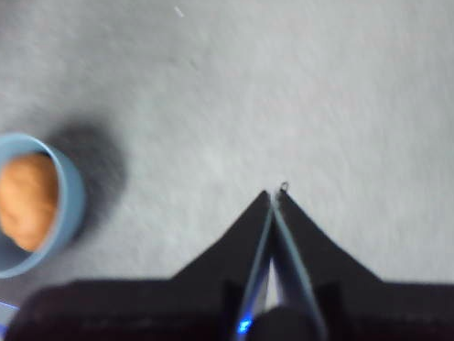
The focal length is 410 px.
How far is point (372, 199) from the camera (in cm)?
32.8
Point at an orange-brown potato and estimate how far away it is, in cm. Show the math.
Pixel: (26, 189)
Endpoints: (26, 155), (26, 249)
Span in the image = 249 - 155 = 94 px
Physical span: about 8.1 cm
Depth = focal length * physical span / span in the image = 410 * 8.1 / 94 = 35.3 cm
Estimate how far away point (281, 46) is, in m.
0.377
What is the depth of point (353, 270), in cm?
8.4
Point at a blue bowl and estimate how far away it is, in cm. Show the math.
Pixel: (1, 258)
Endpoints: (30, 137), (30, 268)
Span in the image = 268 - 137 = 131 px
Physical span: about 11.2 cm
Depth = focal length * physical span / span in the image = 410 * 11.2 / 131 = 35.1 cm
